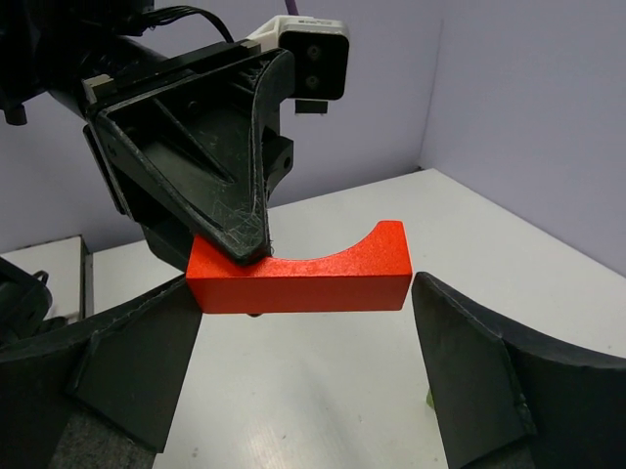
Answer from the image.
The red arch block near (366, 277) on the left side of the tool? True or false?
false
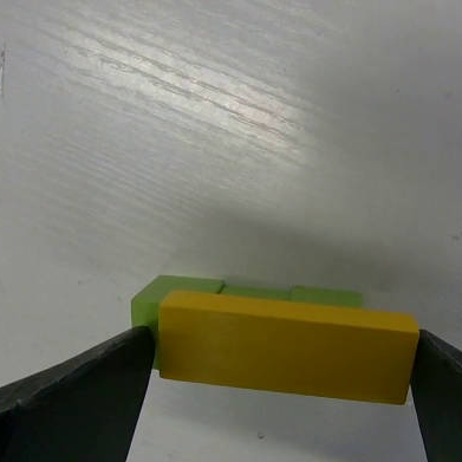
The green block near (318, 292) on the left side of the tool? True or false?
false
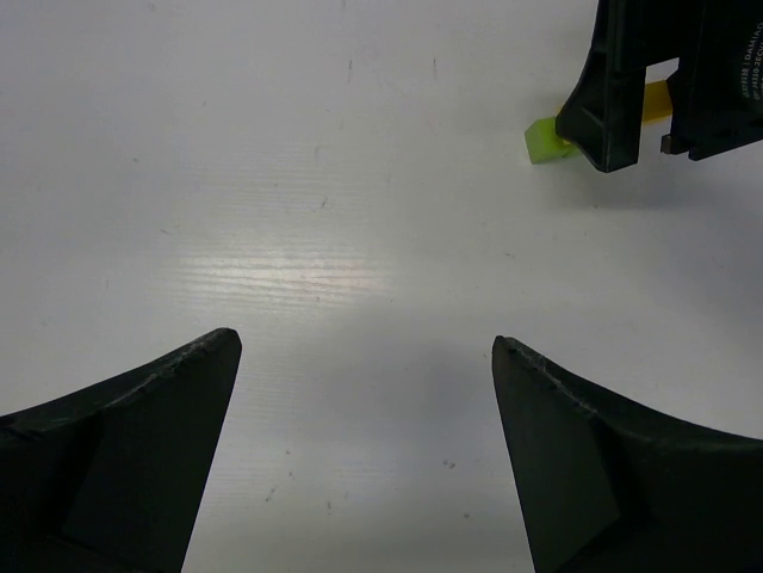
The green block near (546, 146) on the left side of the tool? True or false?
false
